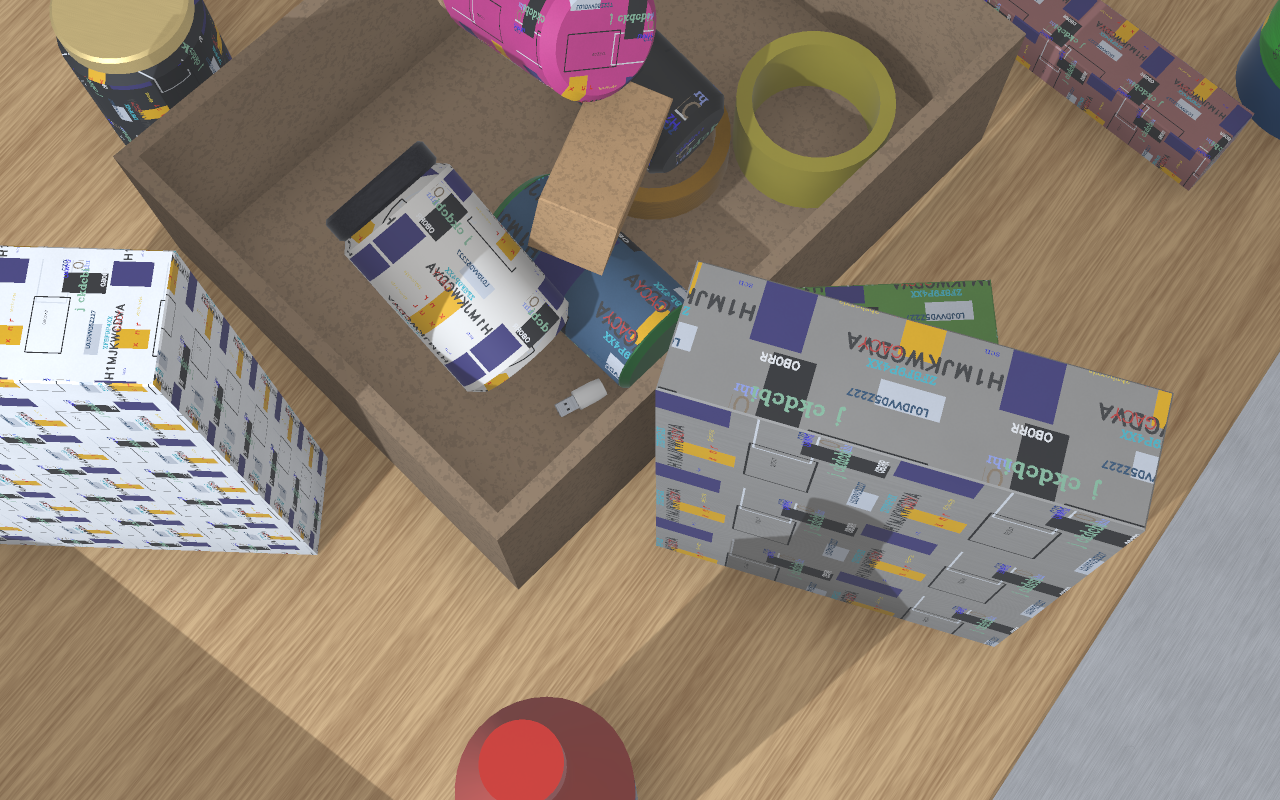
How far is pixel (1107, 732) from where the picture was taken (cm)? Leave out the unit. 146.5
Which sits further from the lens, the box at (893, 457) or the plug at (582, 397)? plug
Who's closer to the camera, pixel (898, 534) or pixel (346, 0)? pixel (898, 534)
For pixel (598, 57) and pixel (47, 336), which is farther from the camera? pixel (598, 57)
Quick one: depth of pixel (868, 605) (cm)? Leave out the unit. 83.5
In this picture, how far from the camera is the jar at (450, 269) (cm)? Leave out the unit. 78.0
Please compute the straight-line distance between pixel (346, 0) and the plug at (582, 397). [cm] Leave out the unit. 26.1
